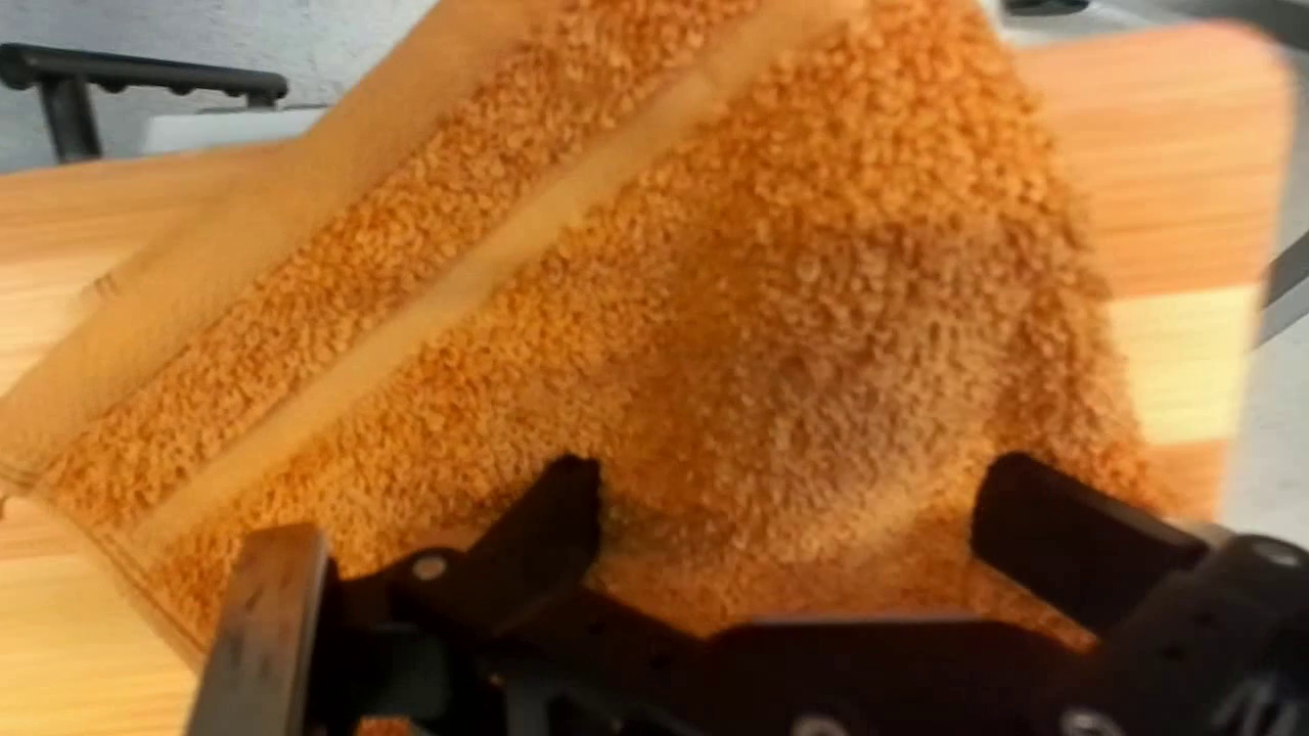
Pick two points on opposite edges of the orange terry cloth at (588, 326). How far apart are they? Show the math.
Physical size: about 18.2 cm
Opposite edges: (66, 338), (1106, 315)
Size in the image = sqrt((1106 - 66)^2 + (338 - 315)^2) = 1040 px
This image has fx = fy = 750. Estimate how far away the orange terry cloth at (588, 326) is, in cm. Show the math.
Depth = focal length * physical size / size in the image = 750 * 18.2 / 1040 = 13.1 cm
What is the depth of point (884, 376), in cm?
12.9
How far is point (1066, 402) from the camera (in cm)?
13.0
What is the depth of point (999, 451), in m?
0.14
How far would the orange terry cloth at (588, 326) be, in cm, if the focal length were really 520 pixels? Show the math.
Depth = focal length * physical size / size in the image = 520 * 18.2 / 1040 = 9.1 cm
